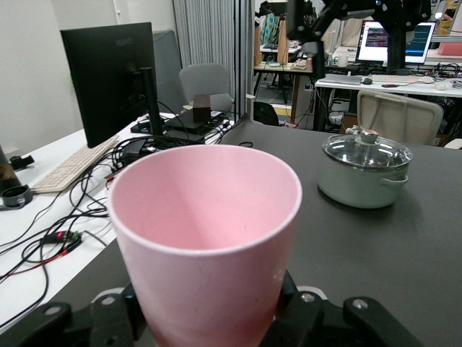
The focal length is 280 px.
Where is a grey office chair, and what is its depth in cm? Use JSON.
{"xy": [206, 84], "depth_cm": 223.7}
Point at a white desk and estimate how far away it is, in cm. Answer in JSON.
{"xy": [23, 295], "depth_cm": 57.2}
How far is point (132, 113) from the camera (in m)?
1.016
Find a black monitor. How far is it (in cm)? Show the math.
Pixel: (108, 79)
Edge pixels: (105, 26), (128, 124)
Span in the image = √((128 - 105)² + (124 - 26)²) = 101 px
Actual span ≈ 31.0 cm
Distance = focal length × actual span / span in the image = 280 × 31.0 / 101 = 85.9 cm
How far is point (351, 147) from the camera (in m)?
0.786
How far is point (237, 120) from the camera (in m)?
1.373
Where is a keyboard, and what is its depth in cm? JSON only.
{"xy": [68, 166], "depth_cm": 99.9}
